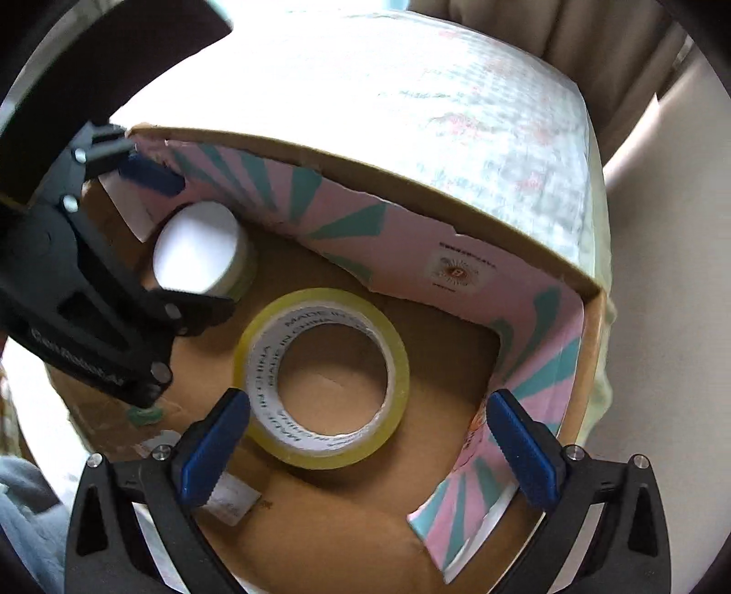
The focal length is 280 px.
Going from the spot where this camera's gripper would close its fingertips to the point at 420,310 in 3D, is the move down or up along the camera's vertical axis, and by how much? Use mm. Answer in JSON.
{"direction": "up", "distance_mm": 38}

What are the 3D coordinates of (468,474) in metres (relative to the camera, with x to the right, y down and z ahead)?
(0.053, 0.084, 0.120)

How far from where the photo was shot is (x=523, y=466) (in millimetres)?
70

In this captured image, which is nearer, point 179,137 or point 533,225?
point 179,137

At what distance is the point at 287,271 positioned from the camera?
0.185m

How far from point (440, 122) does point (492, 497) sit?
0.969 feet

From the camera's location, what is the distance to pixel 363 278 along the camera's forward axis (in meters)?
0.174

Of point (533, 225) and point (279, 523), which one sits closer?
point (279, 523)

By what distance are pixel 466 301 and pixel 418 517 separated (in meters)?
0.127

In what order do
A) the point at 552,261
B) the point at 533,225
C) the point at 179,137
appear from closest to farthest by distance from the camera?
the point at 552,261
the point at 179,137
the point at 533,225

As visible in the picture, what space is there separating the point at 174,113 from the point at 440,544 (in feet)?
1.668

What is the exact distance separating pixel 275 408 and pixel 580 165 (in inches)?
14.51

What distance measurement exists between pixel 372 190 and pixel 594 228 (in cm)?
24.5

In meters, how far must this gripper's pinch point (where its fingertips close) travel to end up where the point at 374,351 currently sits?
0.047

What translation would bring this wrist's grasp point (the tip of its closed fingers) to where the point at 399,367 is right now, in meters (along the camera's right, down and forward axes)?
(0.016, -0.009, 0.007)

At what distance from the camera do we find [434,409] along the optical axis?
0.165 metres

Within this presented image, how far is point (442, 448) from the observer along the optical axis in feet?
0.518

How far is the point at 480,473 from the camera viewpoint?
0.110 meters

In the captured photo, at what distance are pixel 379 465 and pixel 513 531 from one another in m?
0.101

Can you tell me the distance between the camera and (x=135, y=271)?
0.184m

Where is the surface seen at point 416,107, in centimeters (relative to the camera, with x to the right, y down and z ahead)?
(5.2, -20.9, 22.7)

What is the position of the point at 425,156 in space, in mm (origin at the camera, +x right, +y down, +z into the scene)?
(52, -134, 212)

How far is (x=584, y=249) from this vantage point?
0.192 meters

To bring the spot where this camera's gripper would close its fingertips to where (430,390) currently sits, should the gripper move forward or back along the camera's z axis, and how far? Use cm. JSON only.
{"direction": "forward", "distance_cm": 3.8}

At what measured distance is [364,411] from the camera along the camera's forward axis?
0.550ft

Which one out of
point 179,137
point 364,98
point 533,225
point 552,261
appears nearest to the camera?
point 552,261

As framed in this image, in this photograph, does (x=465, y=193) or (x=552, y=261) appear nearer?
(x=552, y=261)
